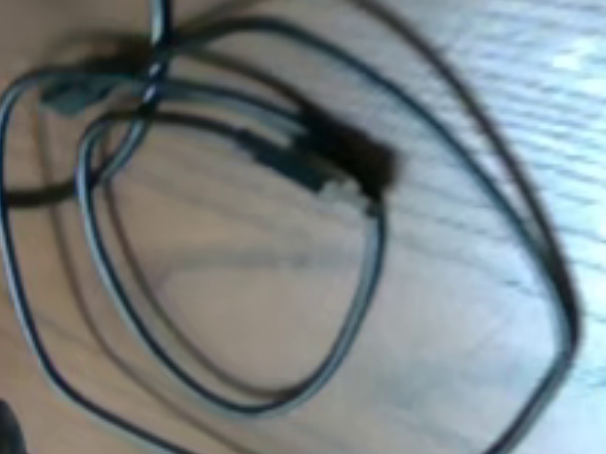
Q: pixel [513, 426] or pixel [60, 437] nearer to camera
A: Pixel [513, 426] sits closer.
Q: Which is the far one, pixel [253, 382] or pixel [510, 65]?
A: My answer is pixel [253, 382].
Q: So how far away from us is pixel [174, 191] in this picture (cm)?
A: Its depth is about 29.7 centimetres.
Q: What distance separates pixel [45, 300] from the camera (cm)?
A: 36.3 centimetres or so.
Q: What is the true 3D distance from pixel [171, 276] to pixel [174, 191] (cm)?
A: approx 3.4 centimetres
Q: Estimate how far from the lens pixel [171, 276] is. In cm, please.
A: It's roughly 31.9 centimetres from the lens.
